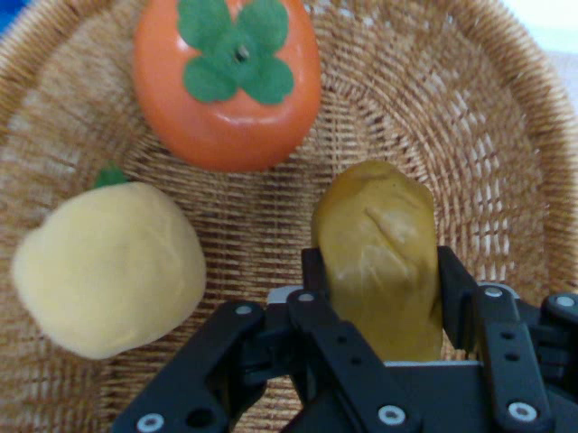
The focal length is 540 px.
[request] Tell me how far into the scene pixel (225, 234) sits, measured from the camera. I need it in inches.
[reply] 11.3
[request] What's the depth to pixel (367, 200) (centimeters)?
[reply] 18.4
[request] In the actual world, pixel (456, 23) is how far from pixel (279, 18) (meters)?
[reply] 0.077
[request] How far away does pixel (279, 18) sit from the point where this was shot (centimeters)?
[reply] 23.0
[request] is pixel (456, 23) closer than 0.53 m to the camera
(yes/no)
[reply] Yes
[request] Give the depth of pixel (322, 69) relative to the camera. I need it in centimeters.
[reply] 28.7
